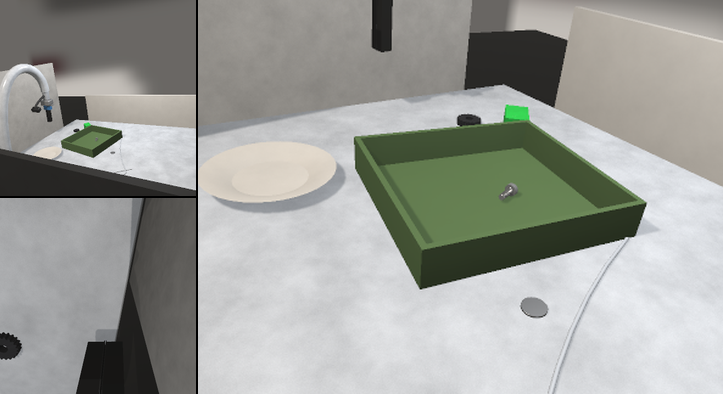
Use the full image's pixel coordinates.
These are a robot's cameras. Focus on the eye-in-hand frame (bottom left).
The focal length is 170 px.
For the fingertips to be even with the gear seen at (2, 350), the arm must advance 8.3 centimetres.
The lateral shift required before the jaws line up with the gear seen at (2, 350) is 15.1 centimetres to the left.
